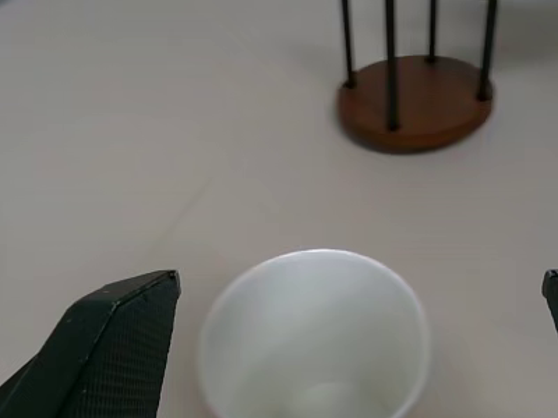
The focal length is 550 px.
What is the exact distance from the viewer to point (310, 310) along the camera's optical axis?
20.8 centimetres

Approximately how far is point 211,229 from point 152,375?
0.796 feet

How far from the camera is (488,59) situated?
34.7 centimetres

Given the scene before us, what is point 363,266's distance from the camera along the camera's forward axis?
19.3 centimetres

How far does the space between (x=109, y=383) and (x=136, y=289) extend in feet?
0.06

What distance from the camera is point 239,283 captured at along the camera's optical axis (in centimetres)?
19.2

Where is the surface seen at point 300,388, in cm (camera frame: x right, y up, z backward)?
(0.9, -7.8, -23.5)

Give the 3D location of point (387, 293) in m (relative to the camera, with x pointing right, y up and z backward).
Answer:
(0.039, -0.031, -0.195)

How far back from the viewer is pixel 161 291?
0.10 metres

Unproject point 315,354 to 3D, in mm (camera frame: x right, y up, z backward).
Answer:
(15, -60, -223)

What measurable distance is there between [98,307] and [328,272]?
0.424 ft

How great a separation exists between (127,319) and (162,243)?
0.830 ft

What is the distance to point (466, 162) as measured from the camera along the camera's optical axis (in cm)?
33.3

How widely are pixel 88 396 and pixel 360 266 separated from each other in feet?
0.45

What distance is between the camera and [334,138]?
36.9 cm

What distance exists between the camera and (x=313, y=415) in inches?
9.02

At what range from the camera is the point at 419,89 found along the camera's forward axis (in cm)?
37.7
